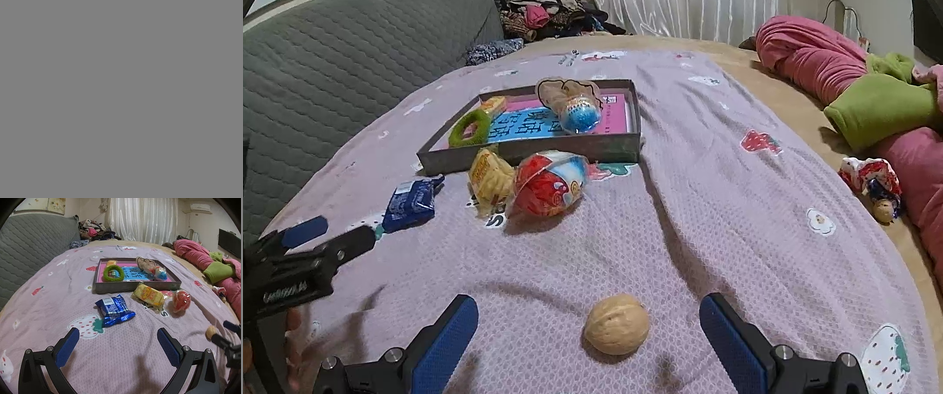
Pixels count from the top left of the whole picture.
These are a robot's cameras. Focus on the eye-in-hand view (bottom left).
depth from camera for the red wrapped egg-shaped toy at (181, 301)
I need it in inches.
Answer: 7.1in.
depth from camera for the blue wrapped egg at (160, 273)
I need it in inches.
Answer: 11.6in.
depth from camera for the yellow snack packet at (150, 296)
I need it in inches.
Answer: 8.7in.
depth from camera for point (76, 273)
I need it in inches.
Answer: 14.0in.
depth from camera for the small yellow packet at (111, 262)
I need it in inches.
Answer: 14.9in.
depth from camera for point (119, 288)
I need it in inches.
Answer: 10.6in.
